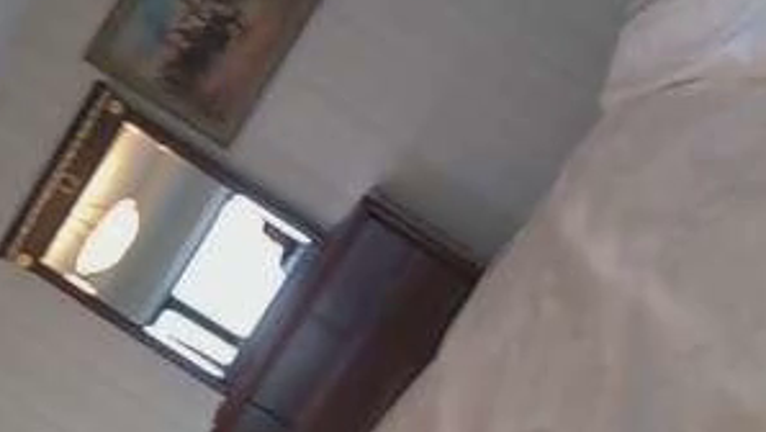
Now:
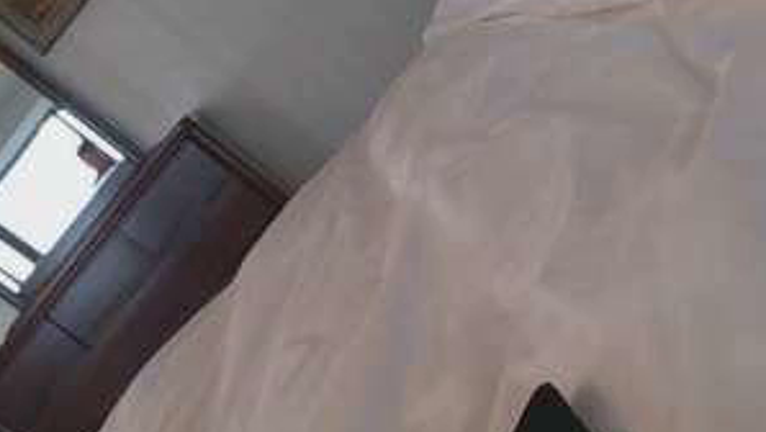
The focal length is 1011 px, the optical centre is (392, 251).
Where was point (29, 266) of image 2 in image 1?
[231, 350]
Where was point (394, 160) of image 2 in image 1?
[596, 241]
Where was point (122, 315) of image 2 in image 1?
[319, 392]
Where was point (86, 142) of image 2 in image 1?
[267, 226]
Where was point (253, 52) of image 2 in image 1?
[421, 125]
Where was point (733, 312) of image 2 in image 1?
out of view
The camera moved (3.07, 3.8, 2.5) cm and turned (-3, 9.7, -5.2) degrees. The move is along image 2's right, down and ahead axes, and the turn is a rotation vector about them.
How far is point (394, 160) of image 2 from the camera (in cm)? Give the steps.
Same point in image 1: (596, 241)
Lens distortion: small
Corrected for the turn = (596, 241) rotated by (3, -9.7, 5.2) degrees = (425, 199)
Disparity in y = 199 - 160 = 39 px
Pixels from centre = 199 - 251 = -52 px
Depth = (focal length × move down - pixels from centre × move ahead) / disparity = (1011 × 3.8 - (-52) × 2.5) / 39 = (3841.8 - (-130)) / 39 = 3971.8 / 39 = 101.8 cm
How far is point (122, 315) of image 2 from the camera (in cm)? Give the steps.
Same point in image 1: (319, 392)
Lens distortion: small
Corrected for the turn = (319, 392) rotated by (3, -9.7, 5.2) degrees = (134, 326)
Disparity in x = 134 - 122 = 12 px
Pixels from centre = 134 - 392 = -258 px
Depth = (focal length × move right - pixels from centre × move ahead) / disparity = (1011 × 3.07 - (-258) × 2.5) / 12 = (3103.77 - (-645)) / 12 = 3748.77 / 12 = 312.4 cm
